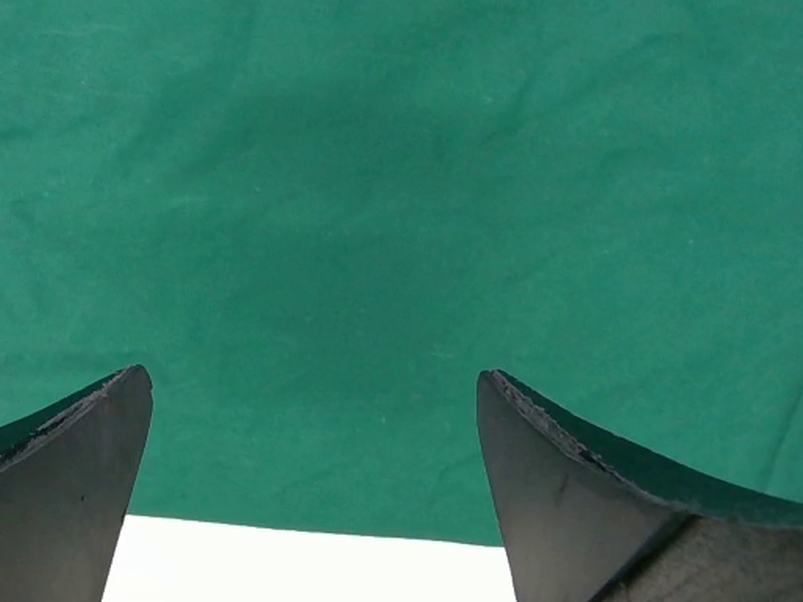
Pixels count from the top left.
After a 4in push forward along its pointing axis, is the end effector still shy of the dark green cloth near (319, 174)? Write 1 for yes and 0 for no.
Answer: 1
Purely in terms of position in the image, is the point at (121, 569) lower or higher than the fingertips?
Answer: lower
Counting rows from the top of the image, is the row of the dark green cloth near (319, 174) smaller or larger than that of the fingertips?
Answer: smaller
